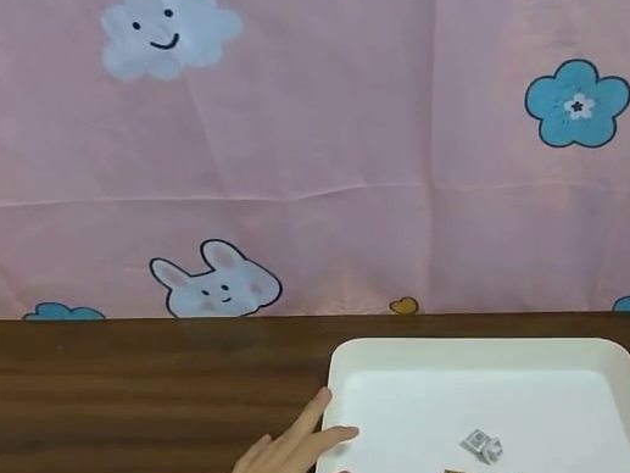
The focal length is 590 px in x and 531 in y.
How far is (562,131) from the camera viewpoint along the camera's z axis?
1.568 feet

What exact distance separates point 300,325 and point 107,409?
0.198m

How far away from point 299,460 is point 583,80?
1.279 feet

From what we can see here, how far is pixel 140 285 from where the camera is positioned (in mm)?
623

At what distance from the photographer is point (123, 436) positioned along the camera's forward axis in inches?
20.07

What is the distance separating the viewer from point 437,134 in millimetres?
487

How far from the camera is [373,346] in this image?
530mm

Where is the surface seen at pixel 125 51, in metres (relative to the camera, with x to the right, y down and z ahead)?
(-0.128, -0.142, 0.469)

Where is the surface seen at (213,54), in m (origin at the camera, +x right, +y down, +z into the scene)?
(-0.068, -0.141, 0.461)

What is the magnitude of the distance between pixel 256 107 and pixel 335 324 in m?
0.259

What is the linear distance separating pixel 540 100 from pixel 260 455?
38.3 cm

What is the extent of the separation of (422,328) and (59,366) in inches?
13.94

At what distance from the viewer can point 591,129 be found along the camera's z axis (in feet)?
1.542

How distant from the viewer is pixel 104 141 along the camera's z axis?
522 mm

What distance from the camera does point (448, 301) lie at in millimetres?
598

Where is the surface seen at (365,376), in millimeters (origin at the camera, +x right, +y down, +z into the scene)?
(45, 139, 514)

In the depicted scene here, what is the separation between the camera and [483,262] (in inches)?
22.18
